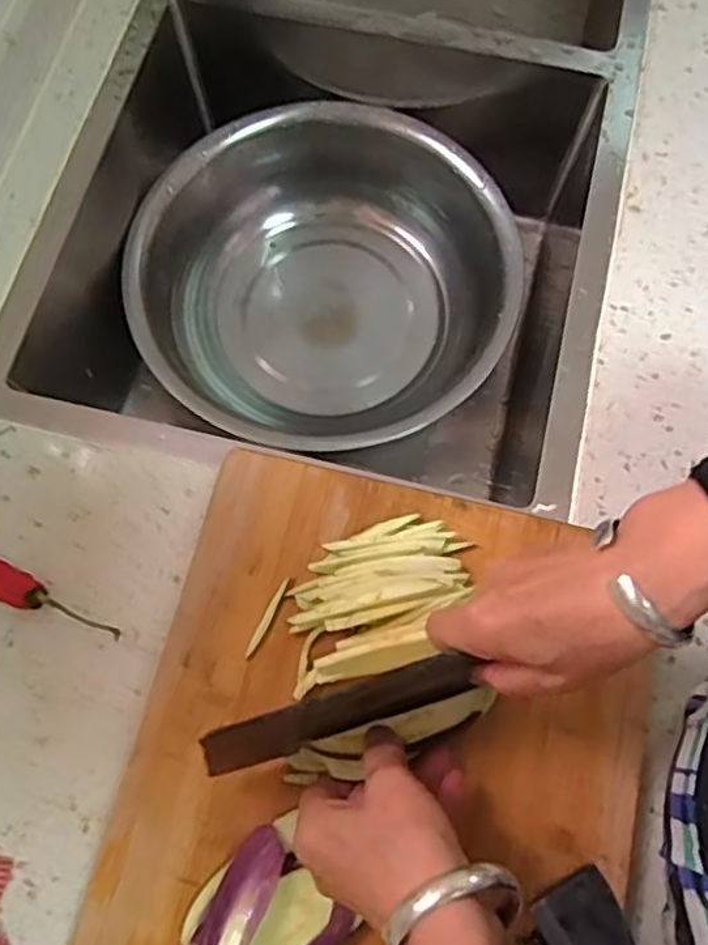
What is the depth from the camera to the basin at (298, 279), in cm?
74.0
